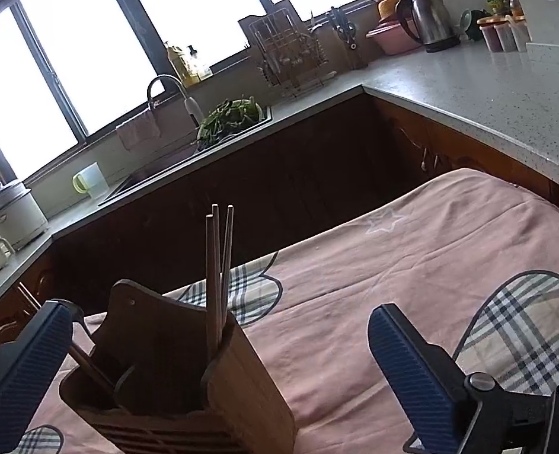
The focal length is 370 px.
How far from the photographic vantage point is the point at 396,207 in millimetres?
524

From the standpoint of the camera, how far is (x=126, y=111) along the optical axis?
73.90 inches

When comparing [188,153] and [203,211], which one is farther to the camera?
[188,153]

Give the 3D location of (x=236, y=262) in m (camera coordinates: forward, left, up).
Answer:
(1.457, 0.171, -0.142)

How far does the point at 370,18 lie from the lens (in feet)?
4.882

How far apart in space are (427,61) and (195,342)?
116.1cm

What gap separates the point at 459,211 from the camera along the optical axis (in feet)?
1.435

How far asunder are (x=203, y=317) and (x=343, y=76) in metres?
1.449

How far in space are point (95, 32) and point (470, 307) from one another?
2.180 metres

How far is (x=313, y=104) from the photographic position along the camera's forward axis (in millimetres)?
1220

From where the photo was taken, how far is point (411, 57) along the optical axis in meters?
1.214

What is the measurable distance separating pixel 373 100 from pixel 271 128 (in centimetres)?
36.4

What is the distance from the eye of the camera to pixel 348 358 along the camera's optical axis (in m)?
0.335

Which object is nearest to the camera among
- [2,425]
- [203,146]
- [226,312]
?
[2,425]

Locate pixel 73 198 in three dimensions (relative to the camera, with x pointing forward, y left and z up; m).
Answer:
(1.897, 1.203, 0.153)

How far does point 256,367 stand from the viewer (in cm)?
24.9

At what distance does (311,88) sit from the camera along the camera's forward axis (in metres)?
1.515

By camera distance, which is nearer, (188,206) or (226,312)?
(226,312)

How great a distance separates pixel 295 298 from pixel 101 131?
1.881m

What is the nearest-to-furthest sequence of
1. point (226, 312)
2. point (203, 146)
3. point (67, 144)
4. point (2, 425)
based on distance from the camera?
point (2, 425) < point (226, 312) < point (203, 146) < point (67, 144)

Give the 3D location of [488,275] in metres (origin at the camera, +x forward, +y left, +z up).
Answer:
(0.328, -0.216, -0.052)

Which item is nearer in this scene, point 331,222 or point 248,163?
point 248,163

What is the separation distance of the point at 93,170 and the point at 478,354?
1.785 m
